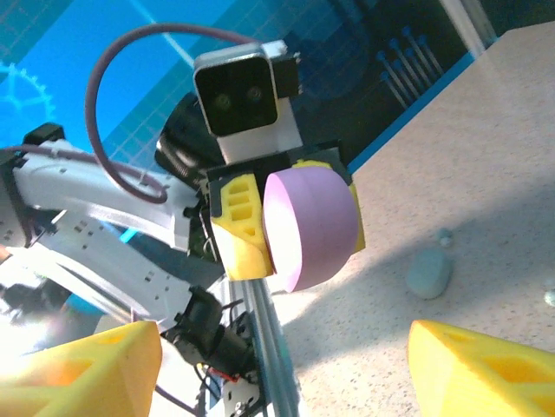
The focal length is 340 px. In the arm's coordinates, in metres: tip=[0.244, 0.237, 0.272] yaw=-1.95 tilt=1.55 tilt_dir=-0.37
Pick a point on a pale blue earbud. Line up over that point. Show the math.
Pale blue earbud: pixel (429, 272)
Spot straight below the gripper: below the image
Offset right in the image ≈ 0.023 m
Offset up in the image ≈ 0.240 m
Image right, in the arm's axes = (cos(yaw), sin(yaw)) = (cos(-1.95), sin(-1.95)) = (-0.370, -0.929)
Image up, in the arm's axes = (-sin(yaw), cos(yaw)) = (0.929, -0.370)
Move = offset right × image right + offset up × image up = 0.023 × (-0.370, -0.929) + 0.240 × (0.929, -0.370) = (0.214, -0.110) m
Goal = tip + move = (0.244, 0.237) + (0.214, -0.110) = (0.458, 0.127) m
Length of the move = √(0.214² + (-0.110)²) = 0.241 m
Lined up before the move (within 0.02 m)? 0.241 ≥ 0.02, so no
